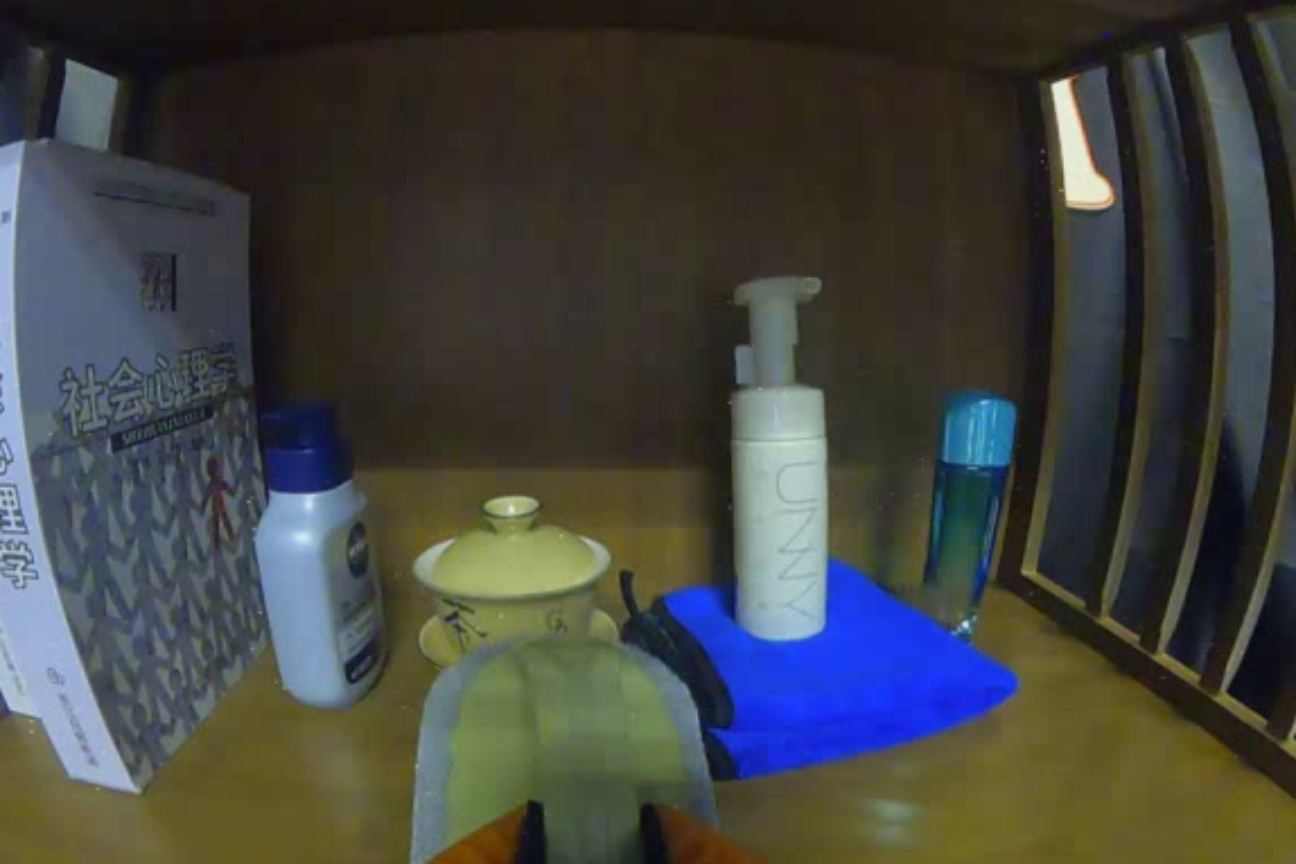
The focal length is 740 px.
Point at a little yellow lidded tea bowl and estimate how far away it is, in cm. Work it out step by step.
Pixel: (511, 565)
Edges: (427, 588), (607, 557)
Size in pixels = √((607 - 427)² + (588 - 557)²) = 183 px
Real size ≈ 7.4 cm
Distance = focal length · real size / size in pixels = 740 · 7.4 / 183 = 29.9 cm
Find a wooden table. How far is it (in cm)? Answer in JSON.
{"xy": [1089, 835], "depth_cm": 18.4}
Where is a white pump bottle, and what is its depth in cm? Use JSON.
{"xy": [780, 474], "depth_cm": 30.9}
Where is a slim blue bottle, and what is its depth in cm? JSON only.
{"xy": [969, 508], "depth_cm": 30.5}
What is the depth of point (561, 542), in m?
0.306
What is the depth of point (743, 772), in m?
0.242
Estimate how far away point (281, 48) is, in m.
0.313
